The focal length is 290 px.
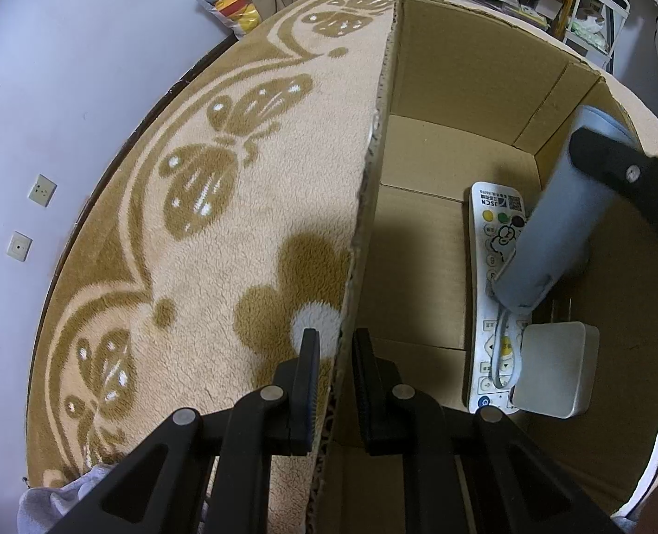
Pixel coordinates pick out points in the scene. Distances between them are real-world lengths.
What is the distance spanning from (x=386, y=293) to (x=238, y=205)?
128 mm

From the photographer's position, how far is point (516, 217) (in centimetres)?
15.0

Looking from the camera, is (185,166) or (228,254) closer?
(228,254)

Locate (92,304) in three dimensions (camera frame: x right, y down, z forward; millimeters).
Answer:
(-236, 38, 211)

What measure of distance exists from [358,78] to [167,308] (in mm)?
264

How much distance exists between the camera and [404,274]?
0.17 meters

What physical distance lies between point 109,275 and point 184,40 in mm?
1043

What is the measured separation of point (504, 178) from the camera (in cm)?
18.0

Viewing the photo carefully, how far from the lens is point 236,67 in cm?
27.4

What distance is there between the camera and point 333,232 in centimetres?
18.9

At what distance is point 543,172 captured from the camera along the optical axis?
17.4cm

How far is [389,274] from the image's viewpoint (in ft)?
0.56

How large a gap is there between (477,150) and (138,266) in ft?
0.97

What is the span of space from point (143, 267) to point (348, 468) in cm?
22.2

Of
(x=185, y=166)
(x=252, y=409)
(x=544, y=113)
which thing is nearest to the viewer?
(x=252, y=409)

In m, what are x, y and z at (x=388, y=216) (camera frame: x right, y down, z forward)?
(0.038, -0.033, 0.179)

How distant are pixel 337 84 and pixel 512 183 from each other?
180 mm

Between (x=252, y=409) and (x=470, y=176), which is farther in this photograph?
(x=470, y=176)

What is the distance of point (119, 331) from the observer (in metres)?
0.20

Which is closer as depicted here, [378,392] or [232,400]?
[378,392]

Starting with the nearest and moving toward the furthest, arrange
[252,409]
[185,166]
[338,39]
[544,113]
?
[252,409], [544,113], [185,166], [338,39]

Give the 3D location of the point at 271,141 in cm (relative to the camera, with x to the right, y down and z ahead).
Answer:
(-4.8, -10.6, 22.2)

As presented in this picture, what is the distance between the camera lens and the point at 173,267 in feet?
0.67
